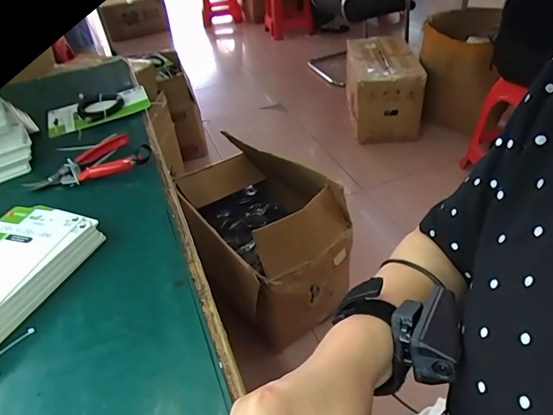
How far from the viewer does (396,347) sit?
0.276m

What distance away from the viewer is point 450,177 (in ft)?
6.024

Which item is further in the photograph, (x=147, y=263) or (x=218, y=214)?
(x=218, y=214)

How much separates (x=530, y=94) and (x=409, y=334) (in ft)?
0.581

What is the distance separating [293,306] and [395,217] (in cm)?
87.5

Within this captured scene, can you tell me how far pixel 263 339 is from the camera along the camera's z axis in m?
1.148

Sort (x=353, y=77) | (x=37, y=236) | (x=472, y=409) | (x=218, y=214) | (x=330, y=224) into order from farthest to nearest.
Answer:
(x=353, y=77) > (x=218, y=214) > (x=330, y=224) > (x=37, y=236) > (x=472, y=409)

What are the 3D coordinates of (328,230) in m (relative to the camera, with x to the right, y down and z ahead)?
(0.137, 0.060, 1.063)

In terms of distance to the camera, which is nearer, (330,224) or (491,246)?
(491,246)

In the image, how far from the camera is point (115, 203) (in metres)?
0.526

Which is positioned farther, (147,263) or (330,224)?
(330,224)

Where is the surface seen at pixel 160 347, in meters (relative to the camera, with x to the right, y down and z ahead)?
(-0.102, 0.123, 0.356)

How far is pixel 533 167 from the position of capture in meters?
0.245

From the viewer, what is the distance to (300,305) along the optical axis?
116.8cm

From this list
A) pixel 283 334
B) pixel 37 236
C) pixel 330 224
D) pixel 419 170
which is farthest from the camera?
pixel 419 170

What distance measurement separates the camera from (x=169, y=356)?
0.348 meters

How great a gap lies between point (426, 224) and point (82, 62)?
4.477ft

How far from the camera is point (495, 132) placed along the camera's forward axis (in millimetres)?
1874

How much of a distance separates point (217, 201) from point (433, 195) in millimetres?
1043

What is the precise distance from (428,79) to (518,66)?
0.611m

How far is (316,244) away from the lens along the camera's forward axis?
1.037 m

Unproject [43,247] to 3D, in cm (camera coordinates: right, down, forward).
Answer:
(-24.7, 4.3, 43.0)

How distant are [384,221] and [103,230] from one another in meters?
1.490
